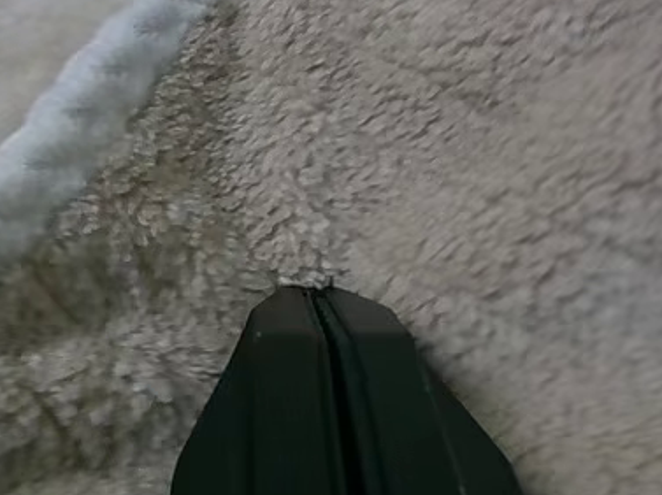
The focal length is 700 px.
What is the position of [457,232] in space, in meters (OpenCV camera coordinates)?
(0.016, -0.002, 0.090)

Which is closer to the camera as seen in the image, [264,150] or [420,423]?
[420,423]

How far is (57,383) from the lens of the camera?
7.7 cm

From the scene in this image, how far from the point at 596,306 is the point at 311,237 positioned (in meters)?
0.035

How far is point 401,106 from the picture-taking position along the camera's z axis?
0.096m

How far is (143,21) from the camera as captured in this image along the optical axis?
98 millimetres

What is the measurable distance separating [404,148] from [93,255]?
0.043 metres

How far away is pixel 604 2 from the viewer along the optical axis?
0.092 meters

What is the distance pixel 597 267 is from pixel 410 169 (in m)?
0.026

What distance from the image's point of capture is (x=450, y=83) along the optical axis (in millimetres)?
95

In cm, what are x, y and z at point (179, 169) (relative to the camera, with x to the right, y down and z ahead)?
(-2.1, -1.1, 9.4)

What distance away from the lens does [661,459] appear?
3.09 inches

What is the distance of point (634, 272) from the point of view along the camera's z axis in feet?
0.278

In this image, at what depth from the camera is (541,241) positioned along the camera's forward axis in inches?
3.38

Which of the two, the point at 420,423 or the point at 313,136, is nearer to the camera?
the point at 420,423

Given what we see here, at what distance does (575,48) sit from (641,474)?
0.051m

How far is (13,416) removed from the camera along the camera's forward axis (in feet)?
0.239

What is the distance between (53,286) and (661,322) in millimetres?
71

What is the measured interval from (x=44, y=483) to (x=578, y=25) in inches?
3.36

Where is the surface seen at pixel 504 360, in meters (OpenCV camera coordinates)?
(0.020, 0.013, 0.085)
